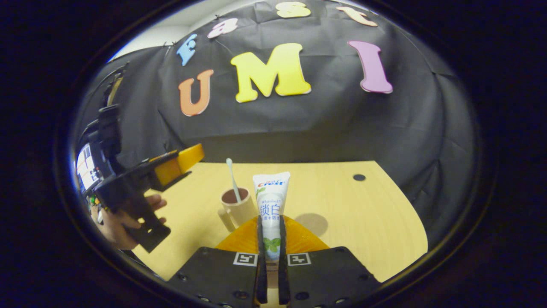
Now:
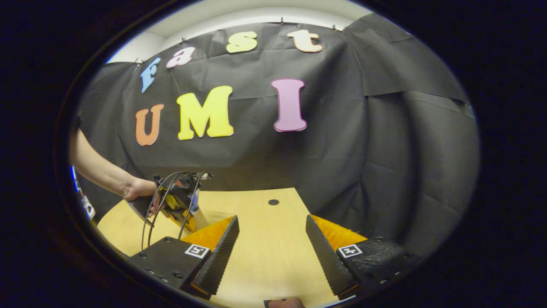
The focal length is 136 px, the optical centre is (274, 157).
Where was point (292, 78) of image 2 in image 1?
[366, 42]
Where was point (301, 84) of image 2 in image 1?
[378, 48]
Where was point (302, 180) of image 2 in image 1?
[385, 153]
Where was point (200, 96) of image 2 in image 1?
[261, 54]
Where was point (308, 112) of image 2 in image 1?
[390, 77]
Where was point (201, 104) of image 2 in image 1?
[265, 61]
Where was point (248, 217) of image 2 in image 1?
[334, 194]
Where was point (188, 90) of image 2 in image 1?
[244, 50]
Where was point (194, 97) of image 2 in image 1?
[253, 55]
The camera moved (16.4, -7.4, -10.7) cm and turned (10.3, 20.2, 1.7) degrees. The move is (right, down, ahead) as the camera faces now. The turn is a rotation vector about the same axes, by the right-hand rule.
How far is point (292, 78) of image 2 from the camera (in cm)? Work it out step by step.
Match in image 1: (366, 42)
Lens distortion: too large to triangulate
Estimated depth ≈ 60.0 cm
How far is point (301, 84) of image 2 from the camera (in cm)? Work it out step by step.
Match in image 1: (378, 48)
Lens distortion: too large to triangulate
Estimated depth ≈ 59.9 cm
